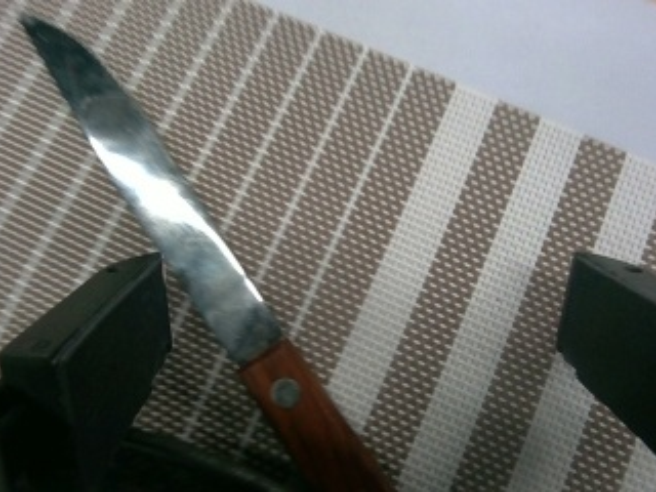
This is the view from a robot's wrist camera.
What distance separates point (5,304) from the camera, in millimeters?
Roughly 104 mm.
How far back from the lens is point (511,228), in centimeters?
I'd say 10.8 cm.
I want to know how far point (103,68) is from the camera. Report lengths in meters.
0.113 m, roughly.
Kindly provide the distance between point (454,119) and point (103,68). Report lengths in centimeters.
Somewhere around 9.0 cm.
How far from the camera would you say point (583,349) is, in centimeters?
8.2 cm or so.
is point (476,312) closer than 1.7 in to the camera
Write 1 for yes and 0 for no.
0
